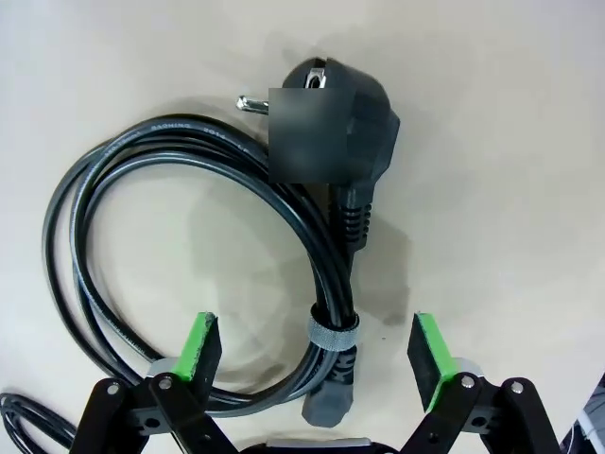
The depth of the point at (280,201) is 12.3 centimeters.
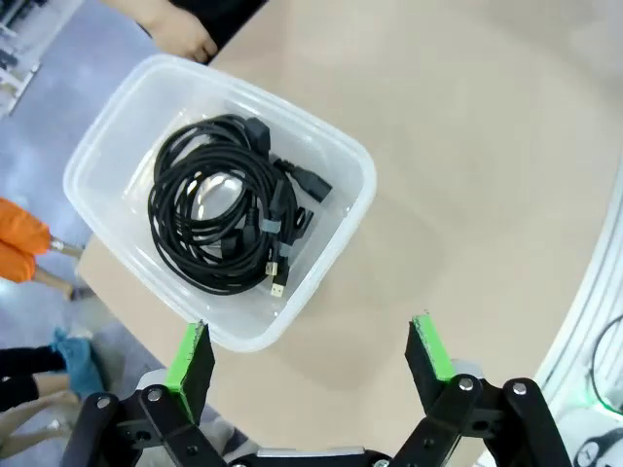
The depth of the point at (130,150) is 41.9 centimeters.
